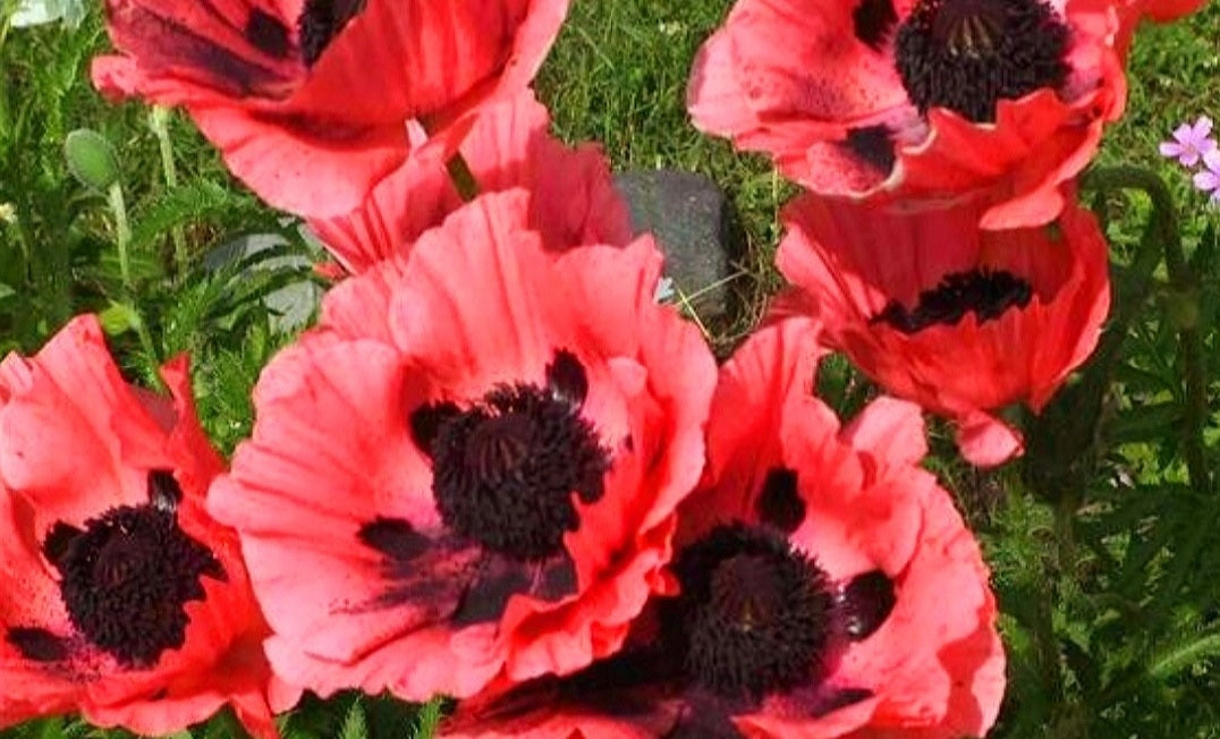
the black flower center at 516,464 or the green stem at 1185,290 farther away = green stem
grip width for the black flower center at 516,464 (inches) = 1.7
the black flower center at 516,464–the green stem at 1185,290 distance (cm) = 28.2
